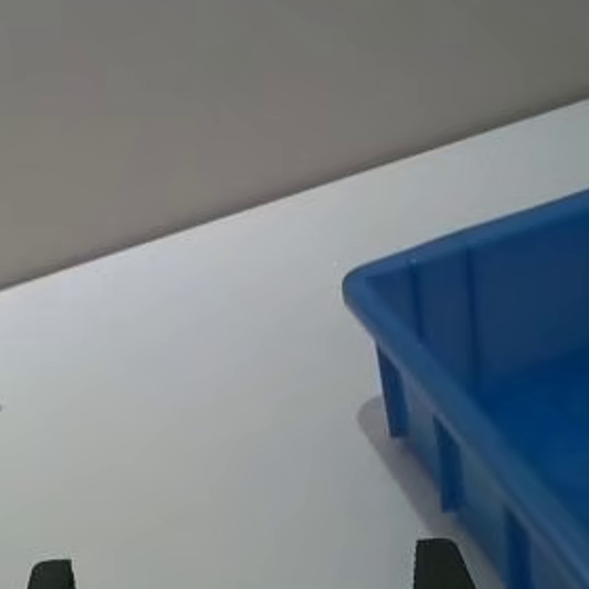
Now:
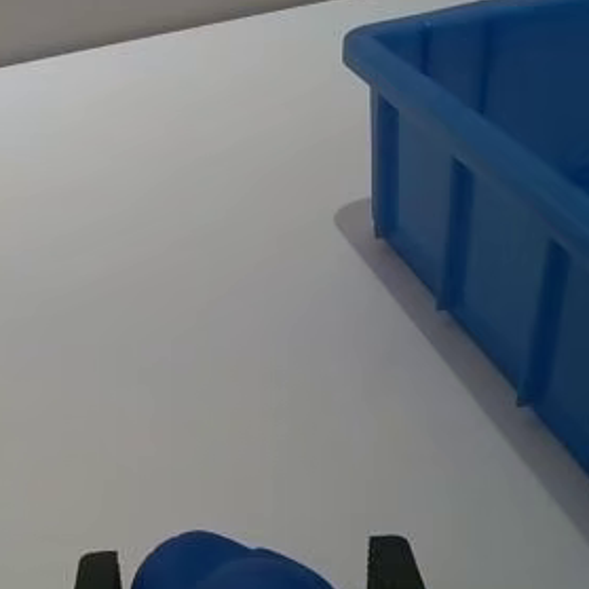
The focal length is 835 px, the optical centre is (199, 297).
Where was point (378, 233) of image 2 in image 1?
[393, 433]
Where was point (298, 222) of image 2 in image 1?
[325, 418]
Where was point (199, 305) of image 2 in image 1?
[239, 507]
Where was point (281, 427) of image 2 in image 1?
out of view
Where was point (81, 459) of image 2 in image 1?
out of view
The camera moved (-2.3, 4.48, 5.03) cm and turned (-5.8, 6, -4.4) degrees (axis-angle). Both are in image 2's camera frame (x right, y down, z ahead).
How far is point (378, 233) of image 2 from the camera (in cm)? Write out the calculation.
Same point in image 1: (393, 433)
Lens distortion: small
Without the rotation = (393, 433) rotated by (5.8, -6, 4.4) degrees = (294, 356)
Shift in y = 356 - 233 = 123 px
Pixels from centre = 356 - 297 = 59 px
Depth = (focal length · move down - pixels from centre · move ahead) / shift = (835 · 4.48 - 59 · 5.03) / 123 = (3740.8 - 296.77) / 123 = 3444.03 / 123 = 28.0 cm
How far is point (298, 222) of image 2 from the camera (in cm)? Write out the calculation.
Same point in image 1: (325, 418)
Lens distortion: small
Without the rotation = (325, 418) rotated by (5.8, -6, 4.4) degrees = (230, 338)
Shift in y = 338 - 222 = 116 px
Pixels from centre = 338 - 297 = 41 px
Depth = (focal length · move down - pixels from centre · move ahead) / shift = (835 · 4.48 - 41 · 5.03) / 116 = (3740.8 - 206.23) / 116 = 3534.57 / 116 = 30.5 cm
